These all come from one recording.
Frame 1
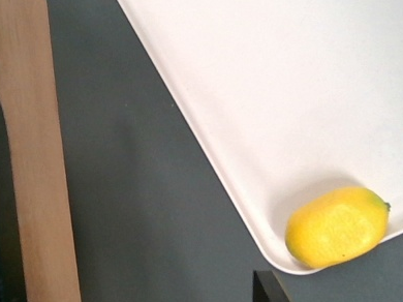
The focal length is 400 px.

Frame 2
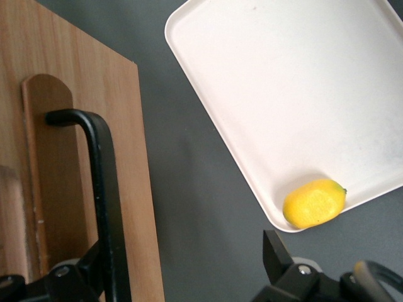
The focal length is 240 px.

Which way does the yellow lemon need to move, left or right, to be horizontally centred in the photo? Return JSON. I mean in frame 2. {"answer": "left"}
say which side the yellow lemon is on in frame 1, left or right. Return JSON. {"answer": "right"}
